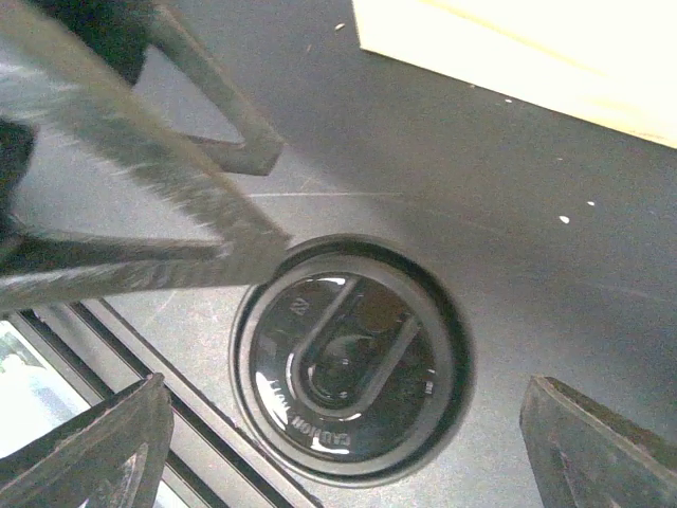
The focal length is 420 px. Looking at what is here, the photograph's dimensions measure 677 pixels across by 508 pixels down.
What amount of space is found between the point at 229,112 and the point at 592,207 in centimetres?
21.0

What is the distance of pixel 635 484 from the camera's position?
59 mm

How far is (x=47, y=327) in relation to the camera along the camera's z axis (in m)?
0.29

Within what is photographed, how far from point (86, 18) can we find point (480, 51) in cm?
18.5

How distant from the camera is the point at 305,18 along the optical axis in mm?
282

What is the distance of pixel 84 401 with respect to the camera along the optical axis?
28.1cm

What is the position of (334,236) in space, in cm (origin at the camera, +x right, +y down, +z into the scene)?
(0.0, -1.2, 26.3)

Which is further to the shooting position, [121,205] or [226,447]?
[121,205]

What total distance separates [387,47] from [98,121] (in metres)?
0.23

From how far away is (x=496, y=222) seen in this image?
0.25 meters

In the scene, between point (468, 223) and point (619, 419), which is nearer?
point (619, 419)

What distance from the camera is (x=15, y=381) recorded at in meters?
0.29

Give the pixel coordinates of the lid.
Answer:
(349, 361)

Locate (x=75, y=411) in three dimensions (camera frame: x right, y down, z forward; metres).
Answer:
(-0.178, 0.107, 0.281)

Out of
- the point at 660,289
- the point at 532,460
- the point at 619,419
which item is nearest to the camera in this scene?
the point at 619,419

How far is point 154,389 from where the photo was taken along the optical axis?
0.287ft

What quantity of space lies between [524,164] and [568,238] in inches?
2.00

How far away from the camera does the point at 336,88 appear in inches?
10.75
